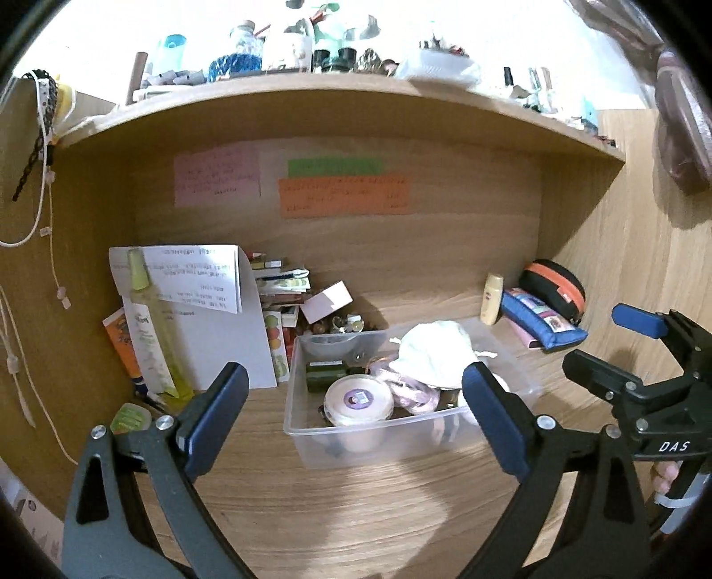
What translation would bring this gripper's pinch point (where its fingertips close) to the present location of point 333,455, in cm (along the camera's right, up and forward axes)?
(-2.1, -12.5, 9.5)

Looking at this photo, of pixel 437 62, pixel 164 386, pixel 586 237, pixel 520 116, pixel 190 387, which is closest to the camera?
pixel 437 62

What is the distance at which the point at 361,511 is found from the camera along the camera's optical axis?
0.189 m

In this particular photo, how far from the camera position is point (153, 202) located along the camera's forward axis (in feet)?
1.127

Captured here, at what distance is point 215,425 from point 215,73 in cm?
29.4

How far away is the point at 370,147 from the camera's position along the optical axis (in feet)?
1.277

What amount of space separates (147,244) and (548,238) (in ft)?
2.534

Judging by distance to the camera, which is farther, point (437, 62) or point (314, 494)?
point (314, 494)

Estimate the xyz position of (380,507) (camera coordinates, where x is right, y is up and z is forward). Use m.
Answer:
(0.023, -0.202, 0.192)

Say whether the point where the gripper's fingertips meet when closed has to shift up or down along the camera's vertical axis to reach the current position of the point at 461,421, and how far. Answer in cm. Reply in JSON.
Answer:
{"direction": "down", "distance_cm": 9.3}

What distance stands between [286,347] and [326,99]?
306mm

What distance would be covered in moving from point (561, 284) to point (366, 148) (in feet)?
1.349

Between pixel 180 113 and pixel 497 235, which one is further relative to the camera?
pixel 497 235

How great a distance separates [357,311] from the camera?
483mm

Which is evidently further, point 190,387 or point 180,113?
point 190,387

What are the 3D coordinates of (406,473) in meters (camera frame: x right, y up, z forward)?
(0.052, -0.187, 0.228)

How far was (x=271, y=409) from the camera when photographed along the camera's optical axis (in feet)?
1.037

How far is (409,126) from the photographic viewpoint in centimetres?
31.0

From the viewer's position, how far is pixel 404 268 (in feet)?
1.555

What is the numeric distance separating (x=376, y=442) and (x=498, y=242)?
1.456 feet

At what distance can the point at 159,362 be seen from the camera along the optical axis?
26.7 cm

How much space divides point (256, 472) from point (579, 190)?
2.157 ft

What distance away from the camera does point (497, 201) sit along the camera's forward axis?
460 mm

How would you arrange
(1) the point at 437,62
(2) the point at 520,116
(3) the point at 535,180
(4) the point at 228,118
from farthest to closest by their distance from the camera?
(3) the point at 535,180
(4) the point at 228,118
(2) the point at 520,116
(1) the point at 437,62

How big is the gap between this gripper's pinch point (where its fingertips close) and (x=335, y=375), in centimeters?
21.7

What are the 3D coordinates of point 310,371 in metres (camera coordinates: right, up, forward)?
(-0.058, -0.107, 0.336)

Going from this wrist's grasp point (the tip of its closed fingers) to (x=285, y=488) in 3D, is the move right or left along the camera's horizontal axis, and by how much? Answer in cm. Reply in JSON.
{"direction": "left", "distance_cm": 6.9}
